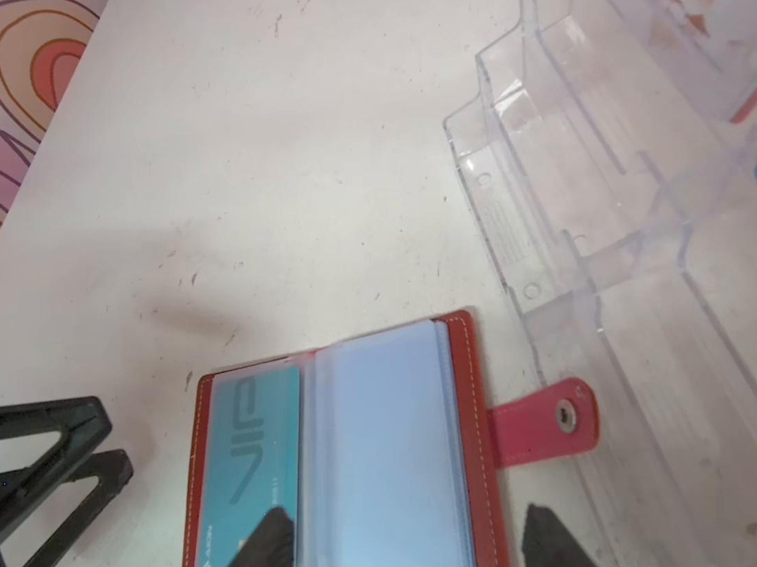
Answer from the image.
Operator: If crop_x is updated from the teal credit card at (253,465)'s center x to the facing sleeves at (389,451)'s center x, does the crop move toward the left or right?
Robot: Right
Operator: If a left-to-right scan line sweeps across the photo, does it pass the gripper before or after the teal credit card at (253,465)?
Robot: After
